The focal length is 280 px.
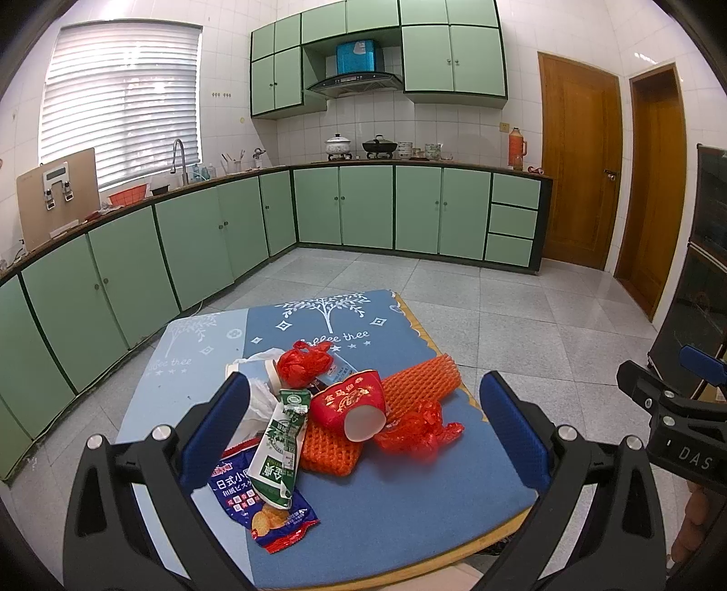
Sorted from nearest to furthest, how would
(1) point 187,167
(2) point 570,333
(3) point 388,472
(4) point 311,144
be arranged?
1. (3) point 388,472
2. (2) point 570,333
3. (1) point 187,167
4. (4) point 311,144

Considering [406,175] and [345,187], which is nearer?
[406,175]

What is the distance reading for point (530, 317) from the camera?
4.671 feet

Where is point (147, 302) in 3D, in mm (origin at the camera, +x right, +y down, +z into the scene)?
(-1207, 24, 1201)

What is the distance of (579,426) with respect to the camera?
2.463 feet

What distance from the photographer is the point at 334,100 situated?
2.27m

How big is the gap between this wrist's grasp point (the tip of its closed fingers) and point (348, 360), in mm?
330

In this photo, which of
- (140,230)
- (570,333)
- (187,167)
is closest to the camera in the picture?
(140,230)

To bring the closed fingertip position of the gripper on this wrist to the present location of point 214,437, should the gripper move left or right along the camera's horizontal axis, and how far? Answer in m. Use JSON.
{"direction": "left", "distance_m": 0.051}

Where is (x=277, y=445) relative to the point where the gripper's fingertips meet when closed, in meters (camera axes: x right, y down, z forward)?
(-0.095, 0.124, 0.130)

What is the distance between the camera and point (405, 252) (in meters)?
2.24

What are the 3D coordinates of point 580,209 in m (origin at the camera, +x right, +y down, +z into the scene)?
(1.993, -0.821, 1.931)

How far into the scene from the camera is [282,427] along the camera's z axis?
27.4 cm

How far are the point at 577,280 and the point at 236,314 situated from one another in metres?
2.43

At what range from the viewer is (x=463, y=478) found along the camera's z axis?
257 millimetres

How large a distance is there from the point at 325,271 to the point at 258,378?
175.4 centimetres

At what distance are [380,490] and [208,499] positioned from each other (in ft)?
0.66

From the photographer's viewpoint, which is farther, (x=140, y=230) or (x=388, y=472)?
(x=140, y=230)

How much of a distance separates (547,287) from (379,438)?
2.00 metres

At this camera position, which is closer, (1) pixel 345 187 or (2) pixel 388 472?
(2) pixel 388 472

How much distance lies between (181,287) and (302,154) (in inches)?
77.80

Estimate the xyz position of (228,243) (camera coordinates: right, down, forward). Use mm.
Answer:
(-942, -375, 1726)

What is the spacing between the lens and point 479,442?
29.7 cm

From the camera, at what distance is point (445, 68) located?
4.862 feet

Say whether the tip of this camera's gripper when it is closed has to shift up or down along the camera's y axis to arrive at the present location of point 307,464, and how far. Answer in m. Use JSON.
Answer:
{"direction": "down", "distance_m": 0.152}

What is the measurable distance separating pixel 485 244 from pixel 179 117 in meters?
2.63

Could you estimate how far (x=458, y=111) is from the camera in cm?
196.7
